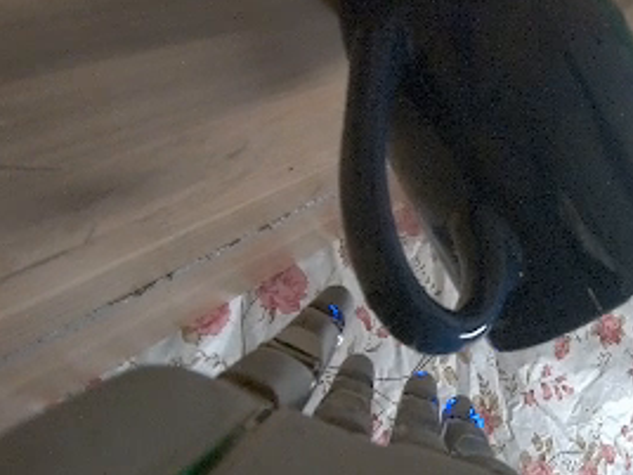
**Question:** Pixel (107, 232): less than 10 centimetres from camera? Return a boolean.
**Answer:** False

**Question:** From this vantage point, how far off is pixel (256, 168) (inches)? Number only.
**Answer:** 10.6

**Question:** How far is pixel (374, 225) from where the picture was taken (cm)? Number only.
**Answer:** 11.9

